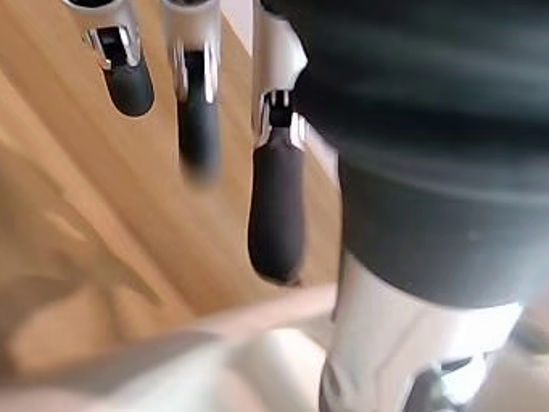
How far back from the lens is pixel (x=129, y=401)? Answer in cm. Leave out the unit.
8.1
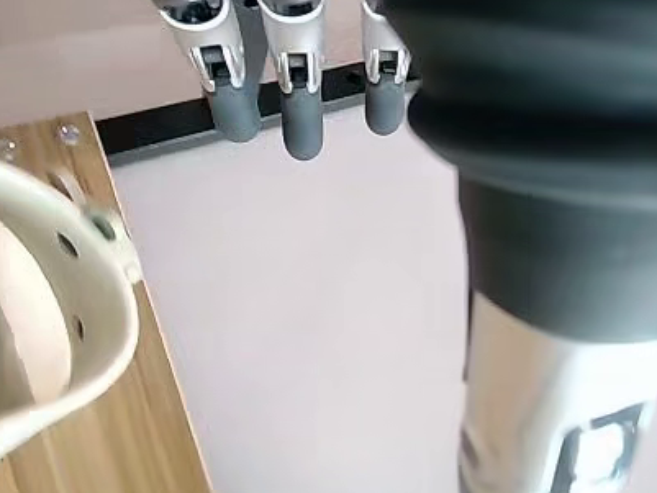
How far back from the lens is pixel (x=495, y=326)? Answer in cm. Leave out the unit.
6.3
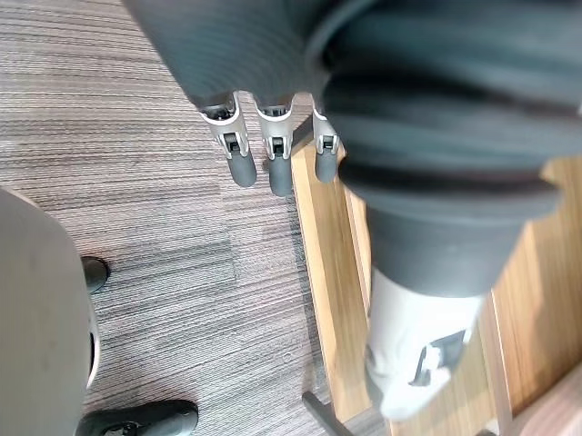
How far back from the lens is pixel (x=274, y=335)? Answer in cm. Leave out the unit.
58.4
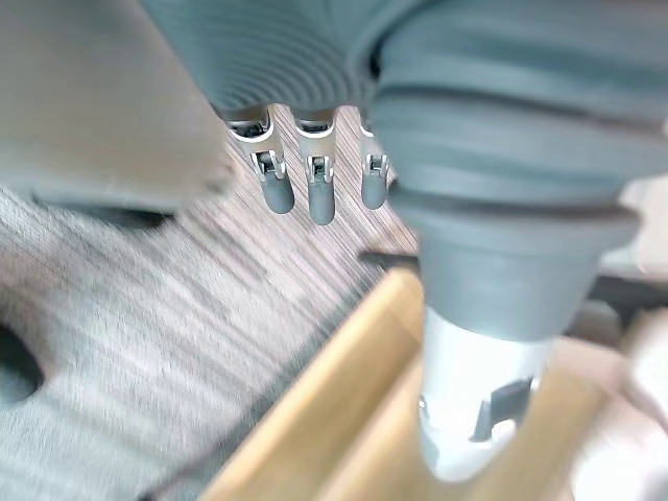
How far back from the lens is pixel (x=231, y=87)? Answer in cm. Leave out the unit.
7.7
